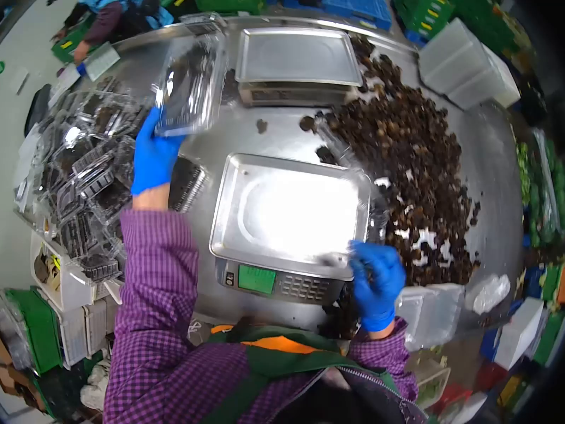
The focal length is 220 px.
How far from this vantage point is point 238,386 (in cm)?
17.4

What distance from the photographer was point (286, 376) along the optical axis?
0.204m

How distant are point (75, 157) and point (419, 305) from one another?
1.167 m

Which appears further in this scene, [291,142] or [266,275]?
[291,142]

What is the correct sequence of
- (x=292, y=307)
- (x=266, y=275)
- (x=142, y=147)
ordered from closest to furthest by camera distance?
1. (x=142, y=147)
2. (x=266, y=275)
3. (x=292, y=307)

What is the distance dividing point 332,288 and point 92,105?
3.359 feet

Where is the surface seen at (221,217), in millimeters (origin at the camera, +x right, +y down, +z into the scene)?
(-132, 13, 461)

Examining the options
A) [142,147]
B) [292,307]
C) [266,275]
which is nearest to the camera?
[142,147]

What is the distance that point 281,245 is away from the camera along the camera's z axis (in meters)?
0.458

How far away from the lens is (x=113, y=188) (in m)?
0.512

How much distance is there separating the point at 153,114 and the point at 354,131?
0.506 m

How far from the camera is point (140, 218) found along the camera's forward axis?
0.878 feet

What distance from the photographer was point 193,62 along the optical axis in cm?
25.6

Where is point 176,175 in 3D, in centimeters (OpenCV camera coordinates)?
(-28.6, -10.1, 53.3)

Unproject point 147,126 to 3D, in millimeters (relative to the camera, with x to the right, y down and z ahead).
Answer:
(-210, -136, 275)

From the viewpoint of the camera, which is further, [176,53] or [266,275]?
[266,275]

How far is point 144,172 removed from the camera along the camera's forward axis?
28.4cm

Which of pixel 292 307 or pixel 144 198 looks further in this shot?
pixel 292 307

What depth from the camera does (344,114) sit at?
0.562 meters

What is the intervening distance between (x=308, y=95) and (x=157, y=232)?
0.513 m

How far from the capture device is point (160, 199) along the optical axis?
0.306 metres

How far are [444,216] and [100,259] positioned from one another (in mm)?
1113

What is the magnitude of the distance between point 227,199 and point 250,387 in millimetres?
373
